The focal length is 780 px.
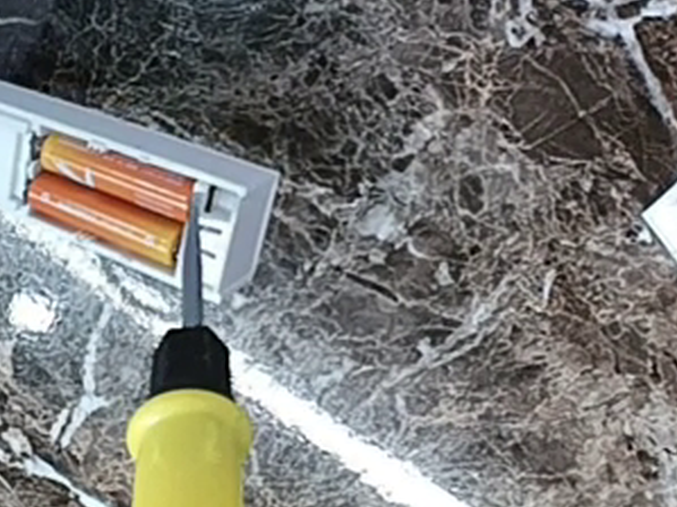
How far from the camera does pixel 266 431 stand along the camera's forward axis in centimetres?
24.9

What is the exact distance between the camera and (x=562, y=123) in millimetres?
213

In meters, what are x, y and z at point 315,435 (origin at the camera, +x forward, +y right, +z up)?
(0.245, -0.006, -0.058)

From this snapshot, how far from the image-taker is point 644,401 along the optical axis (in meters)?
0.218

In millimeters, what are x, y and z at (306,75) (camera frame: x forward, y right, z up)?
(228, -9, 53)

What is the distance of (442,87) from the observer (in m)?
0.219

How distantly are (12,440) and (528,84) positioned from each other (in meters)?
0.225

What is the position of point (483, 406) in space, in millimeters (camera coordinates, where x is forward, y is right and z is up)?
(230, 45, -46)

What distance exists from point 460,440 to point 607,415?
46mm

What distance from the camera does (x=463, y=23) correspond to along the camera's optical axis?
0.215 metres

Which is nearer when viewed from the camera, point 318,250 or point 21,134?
point 21,134

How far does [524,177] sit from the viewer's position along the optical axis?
21.8 cm

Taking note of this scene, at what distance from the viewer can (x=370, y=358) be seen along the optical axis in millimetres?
237

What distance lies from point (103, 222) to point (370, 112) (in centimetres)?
8.7

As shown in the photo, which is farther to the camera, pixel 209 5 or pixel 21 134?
pixel 209 5

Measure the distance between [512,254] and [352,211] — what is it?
0.049 meters

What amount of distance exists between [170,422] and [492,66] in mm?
149

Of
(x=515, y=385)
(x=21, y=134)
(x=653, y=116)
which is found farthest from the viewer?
(x=515, y=385)

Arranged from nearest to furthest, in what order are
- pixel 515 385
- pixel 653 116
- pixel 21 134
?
pixel 21 134, pixel 653 116, pixel 515 385

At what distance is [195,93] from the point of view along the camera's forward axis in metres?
0.237

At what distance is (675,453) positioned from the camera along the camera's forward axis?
0.716 feet

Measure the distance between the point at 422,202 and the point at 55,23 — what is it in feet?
0.452
